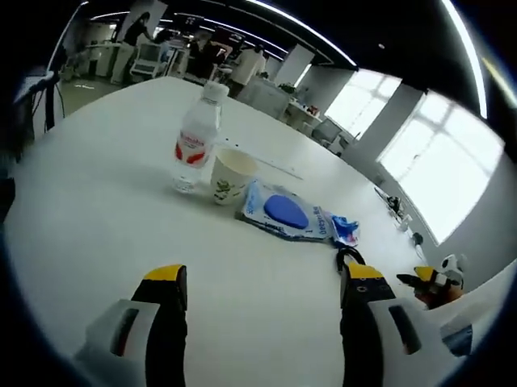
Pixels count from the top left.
To widen the gap between the flat packet at pixel (285, 214) and the bottle at pixel (197, 137) by nudging only the bottle at pixel (197, 137), which side of the bottle at pixel (197, 137) do you touch, right or left, in the camera's view?
=> right
After a 180-degree roll of the camera about its lens axis, is the bottle at pixel (197, 137) pictured to the left or right of the flat packet at pixel (285, 214)?
=> right
